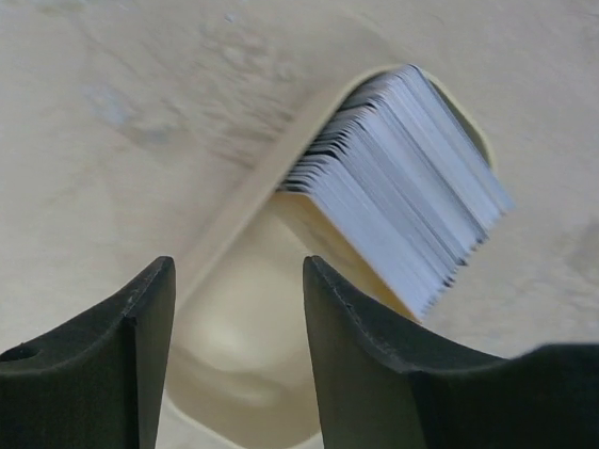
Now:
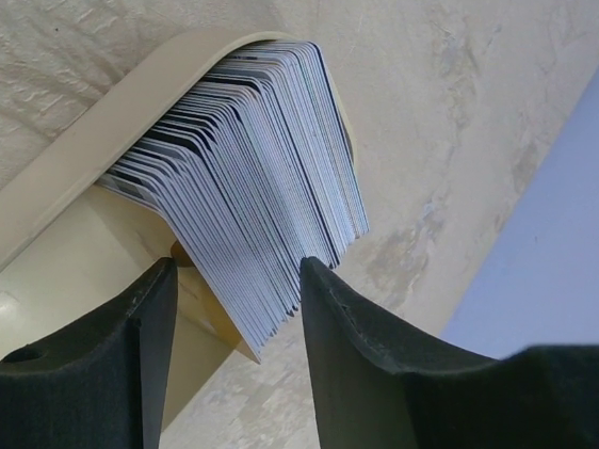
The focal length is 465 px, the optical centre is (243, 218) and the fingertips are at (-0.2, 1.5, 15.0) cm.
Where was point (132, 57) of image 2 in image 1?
[299, 106]
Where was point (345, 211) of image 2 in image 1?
[480, 189]
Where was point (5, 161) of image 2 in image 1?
[230, 189]
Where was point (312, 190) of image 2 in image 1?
[440, 173]
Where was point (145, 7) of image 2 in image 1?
[308, 72]
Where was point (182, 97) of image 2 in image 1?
[327, 124]
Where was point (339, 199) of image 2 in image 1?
[470, 179]
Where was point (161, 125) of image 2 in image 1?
[314, 145]
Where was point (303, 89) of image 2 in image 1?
[411, 99]
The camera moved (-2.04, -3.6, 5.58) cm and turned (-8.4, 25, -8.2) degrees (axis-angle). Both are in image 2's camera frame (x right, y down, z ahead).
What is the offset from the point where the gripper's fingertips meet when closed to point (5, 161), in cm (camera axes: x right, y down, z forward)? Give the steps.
Match in image 1: (230, 189)
Lens distortion: small
With the camera's turn undone = (230, 189) rotated by (8.4, -25, 8.2) degrees = (18, 93)
Shift in y = 93 − 161 = -68 px
Pixels from centre = 93 − 218 = -125 px
Depth = (focal length × move down − pixels from centre × move ahead) / shift = (465 × (-3.6) − (-125) × 5.58) / (-68) = (-1674 − (-697.5)) / (-68) = -976.5 / (-68) = 14.4 cm
Right of the camera = (x − centre x) × depth / focal length = (5 − 243) × 14.4 / 465 = -7.4 cm
Down from the camera = (y − centre y) × depth / focal length = (161 − 218) × 14.4 / 465 = -1.8 cm
From the fingertips = (right, down, depth) − fingertips = (-7.4, -1.8, 14.4) − (-0.2, 1.5, 15.0) = (-7.2, -3.3, -0.6) cm
If I closed now, would that point be between the fingertips? no
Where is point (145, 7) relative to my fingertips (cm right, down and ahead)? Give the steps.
Match in image 1: (308, 72)
Lens distortion: small
With the camera's turn undone = (308, 72) rotated by (8.4, -25, 8.2) degrees = (126, -16)
Shift in y = -16 − 7 = -23 px
Pixels from centre = -16 − 218 = -234 px
Depth = (focal length × move down − pixels from centre × move ahead) / shift = (465 × (-3.6) − (-234) × 5.58) / (-23) = (-1674 − (-1305.72)) / (-23) = -368.28 / (-23) = 16.0 cm
Right of the camera = (x − centre x) × depth / focal length = (145 − 243) × 16.0 / 465 = -3.4 cm
Down from the camera = (y − centre y) × depth / focal length = (7 − 218) × 16.0 / 465 = -7.3 cm
From the fingertips = (right, down, depth) − fingertips = (-3.4, -7.3, 16.0) − (-0.2, 1.5, 15.0) = (-3.2, -8.8, 1.0) cm
If I closed now, would that point be between the fingertips? no
